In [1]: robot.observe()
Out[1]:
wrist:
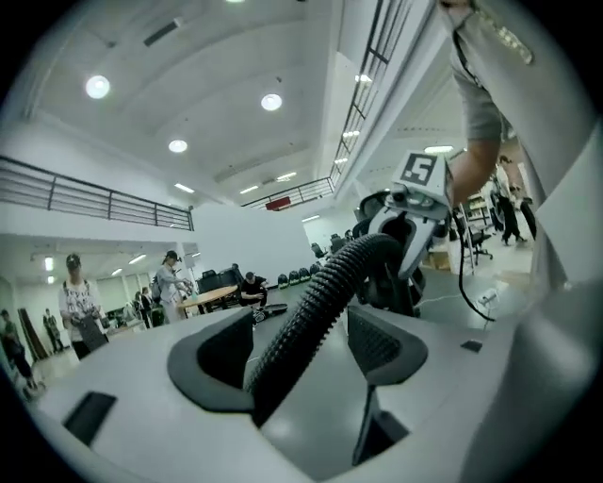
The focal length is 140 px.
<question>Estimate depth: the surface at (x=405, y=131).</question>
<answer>Close to 6.8 feet.</answer>
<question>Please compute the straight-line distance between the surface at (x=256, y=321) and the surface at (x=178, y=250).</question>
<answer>The distance is about 12.2 feet.</answer>
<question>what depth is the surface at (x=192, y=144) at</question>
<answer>I'd say 12.9 feet.</answer>
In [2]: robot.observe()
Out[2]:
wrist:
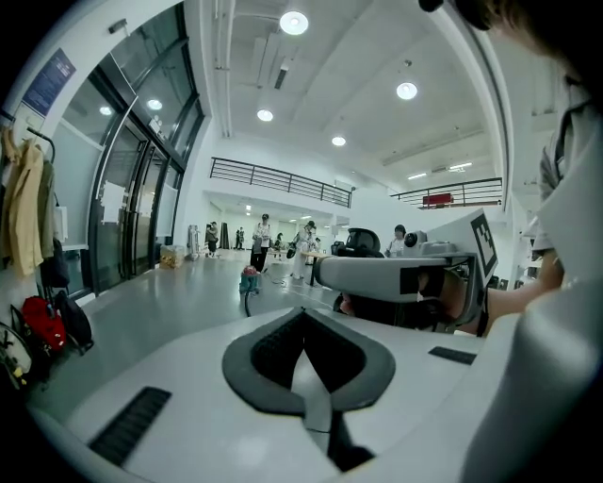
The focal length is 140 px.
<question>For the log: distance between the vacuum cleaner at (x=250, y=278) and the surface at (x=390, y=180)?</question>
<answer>Straight line: 30.6 feet.</answer>
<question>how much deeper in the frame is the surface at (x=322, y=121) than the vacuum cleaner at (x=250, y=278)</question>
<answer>Roughly 6.8 feet farther from the camera.</answer>
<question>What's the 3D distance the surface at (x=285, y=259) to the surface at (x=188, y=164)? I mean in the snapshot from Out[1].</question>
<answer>Approximately 19.0 feet.</answer>
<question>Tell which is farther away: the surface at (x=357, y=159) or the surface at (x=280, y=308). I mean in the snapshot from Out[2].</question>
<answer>Farther: the surface at (x=357, y=159)</answer>
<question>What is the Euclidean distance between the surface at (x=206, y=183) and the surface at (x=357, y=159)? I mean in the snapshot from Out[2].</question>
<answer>Best guess: 23.2 feet.</answer>
